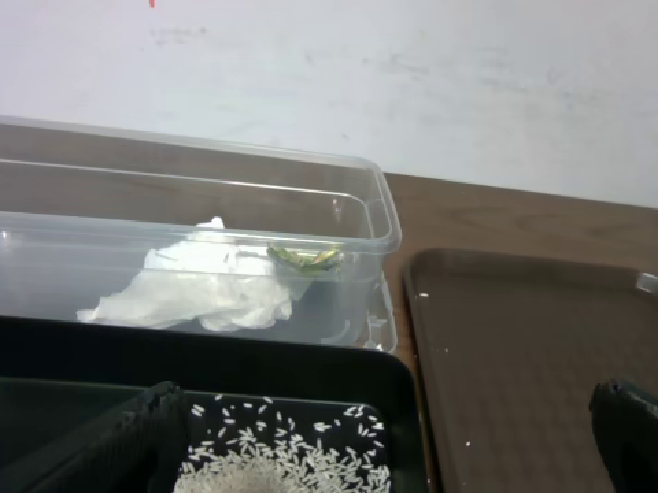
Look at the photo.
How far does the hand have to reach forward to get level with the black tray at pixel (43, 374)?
128 millimeters.
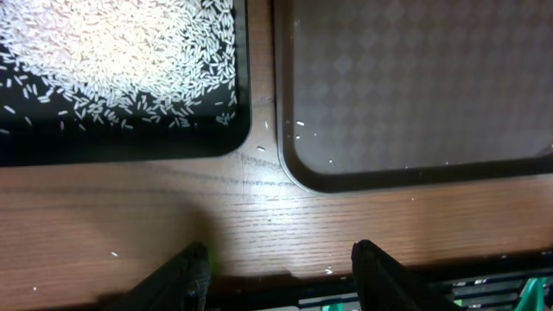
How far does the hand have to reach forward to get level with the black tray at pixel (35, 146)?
109 millimeters.
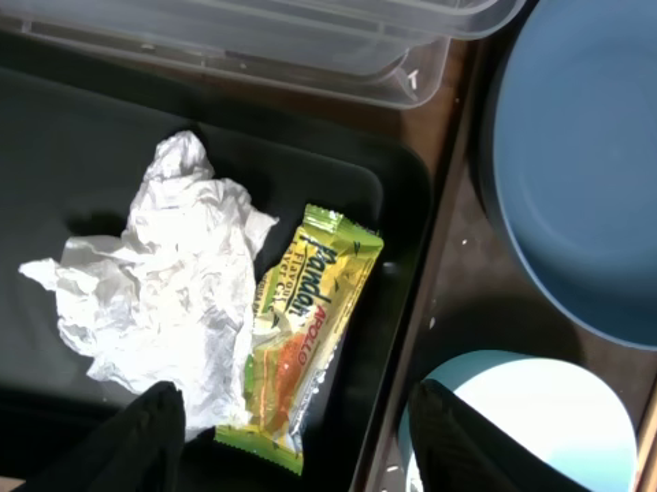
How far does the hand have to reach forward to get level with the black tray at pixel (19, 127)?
144 millimeters.
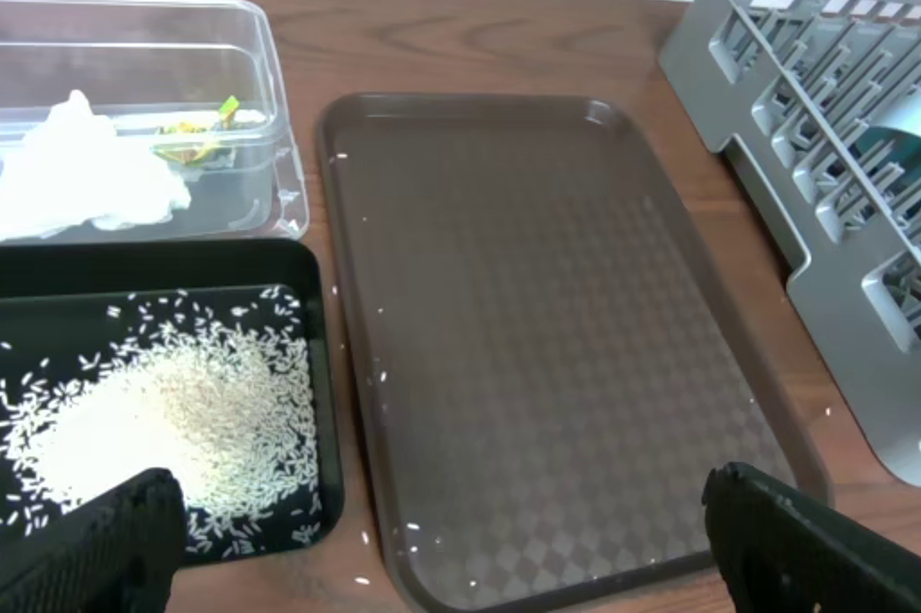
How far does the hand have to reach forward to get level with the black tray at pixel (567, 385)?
256 millimeters.
